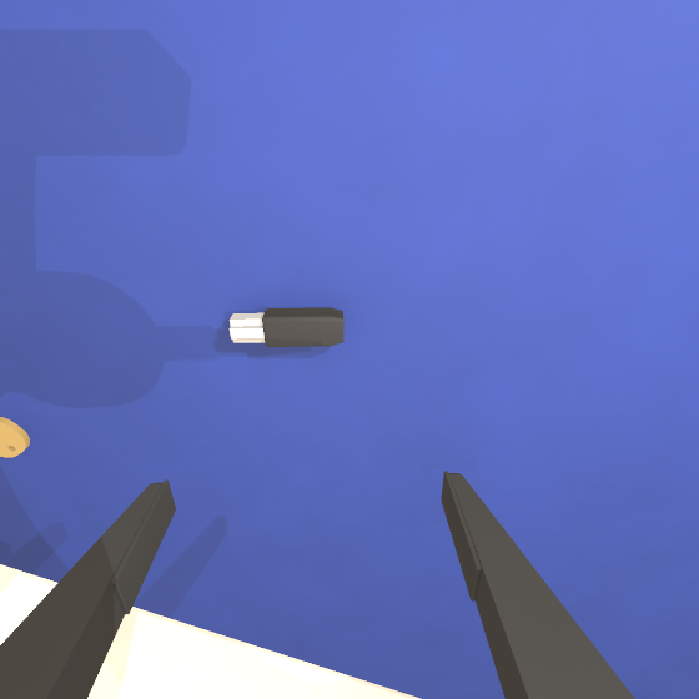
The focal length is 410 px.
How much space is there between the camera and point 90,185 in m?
0.16

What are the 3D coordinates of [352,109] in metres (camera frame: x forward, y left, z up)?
(0.148, -0.001, 0.087)

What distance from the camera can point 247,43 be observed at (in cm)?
13.9

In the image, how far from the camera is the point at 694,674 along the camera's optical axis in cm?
34.8

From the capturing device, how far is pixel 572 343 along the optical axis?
0.20m

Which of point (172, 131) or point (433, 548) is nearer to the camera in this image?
point (172, 131)

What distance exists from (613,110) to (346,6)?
101 millimetres

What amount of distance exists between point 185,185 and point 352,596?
11.19 inches

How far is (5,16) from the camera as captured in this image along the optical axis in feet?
0.45

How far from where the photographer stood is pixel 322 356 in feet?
0.65

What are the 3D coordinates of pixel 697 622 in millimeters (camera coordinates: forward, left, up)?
(310, -263, -206)

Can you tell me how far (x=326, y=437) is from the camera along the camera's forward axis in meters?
0.22

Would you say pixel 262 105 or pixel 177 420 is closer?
pixel 262 105

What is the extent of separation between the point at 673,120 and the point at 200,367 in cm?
21.9

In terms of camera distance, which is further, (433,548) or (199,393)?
(433,548)

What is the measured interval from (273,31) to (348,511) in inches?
9.32

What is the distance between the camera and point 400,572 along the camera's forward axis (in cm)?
28.1

